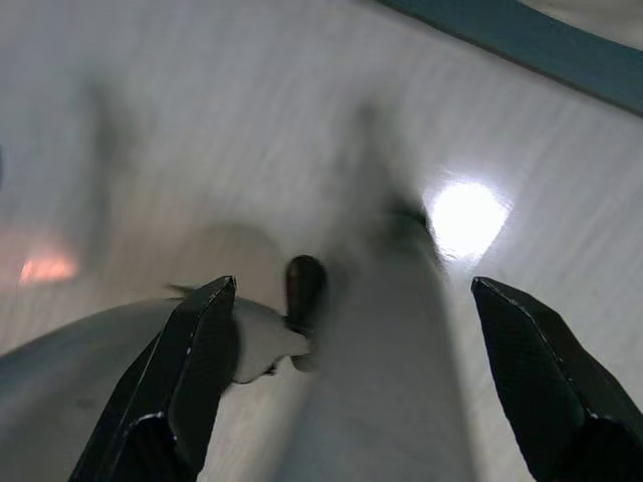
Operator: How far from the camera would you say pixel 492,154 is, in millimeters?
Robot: approximately 552 millimeters
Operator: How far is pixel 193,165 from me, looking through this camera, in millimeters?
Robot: approximately 651 millimeters
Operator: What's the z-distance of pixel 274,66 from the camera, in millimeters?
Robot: approximately 599 millimeters
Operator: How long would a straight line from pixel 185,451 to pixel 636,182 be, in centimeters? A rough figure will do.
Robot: approximately 63 centimeters
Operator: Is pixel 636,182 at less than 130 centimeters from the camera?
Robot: yes
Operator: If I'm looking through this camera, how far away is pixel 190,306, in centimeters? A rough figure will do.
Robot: approximately 9 centimeters
